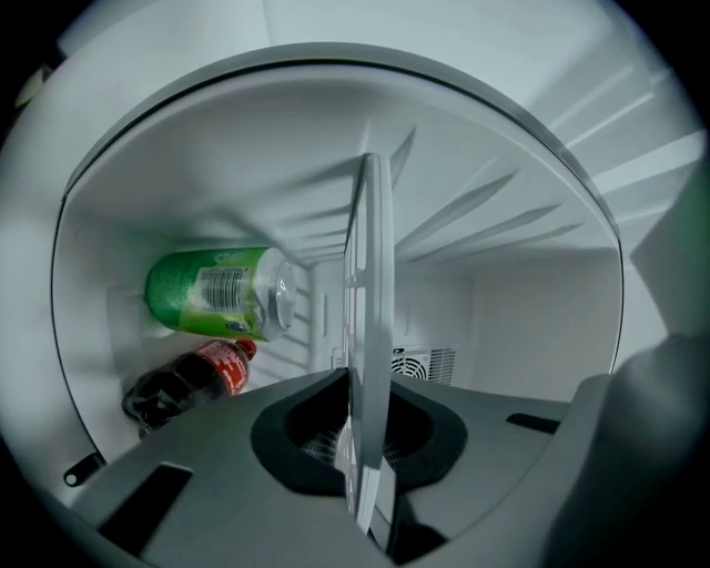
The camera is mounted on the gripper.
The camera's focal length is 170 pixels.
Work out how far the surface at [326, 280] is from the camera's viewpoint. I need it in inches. 9.0 in
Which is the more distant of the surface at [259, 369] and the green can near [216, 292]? The surface at [259, 369]
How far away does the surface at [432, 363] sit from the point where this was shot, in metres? 0.242 m
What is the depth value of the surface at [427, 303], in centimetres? 24.2 cm
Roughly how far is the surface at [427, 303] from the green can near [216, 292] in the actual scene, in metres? 0.250 m
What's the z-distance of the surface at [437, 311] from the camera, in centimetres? 24.3 cm
